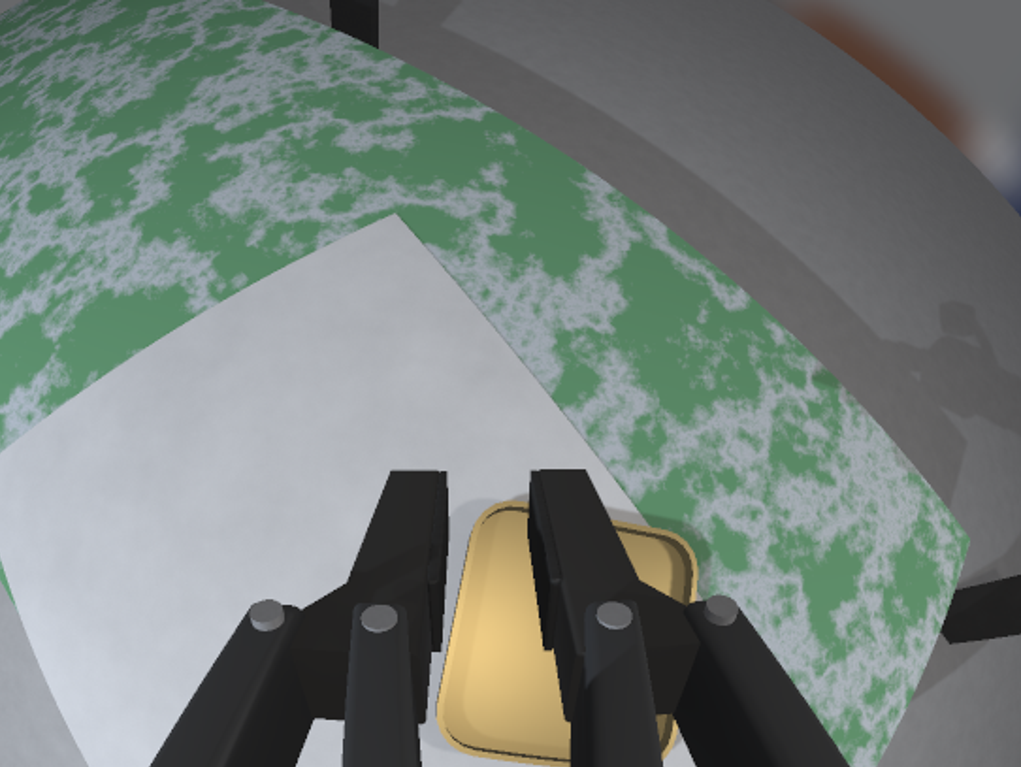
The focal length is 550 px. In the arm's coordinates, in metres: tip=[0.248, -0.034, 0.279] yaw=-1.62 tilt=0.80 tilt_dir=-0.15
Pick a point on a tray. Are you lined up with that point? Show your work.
Tray: at (503, 641)
Spot straight below the gripper: (440, 596)
Offset right in the image ≈ 0.039 m
Offset up in the image ≈ -0.029 m
Image right, in the arm's axes = (cos(yaw), sin(yaw)) = (cos(-1.62), sin(-1.62)) = (-0.049, -0.999)
Image up, in the arm's axes = (-sin(yaw), cos(yaw)) = (0.999, -0.049)
Move = offset right × image right + offset up × image up = 0.039 × (-0.049, -0.999) + (-0.029) × (0.999, -0.049) = (-0.031, -0.038) m
New position = tip + move = (0.248, -0.034) + (-0.031, -0.038) = (0.217, -0.072) m
Distance to move = √((-0.031)² + (-0.038)²) = 0.049 m
Lined up (within 0.02 m)? 0.049 ≥ 0.02, so no
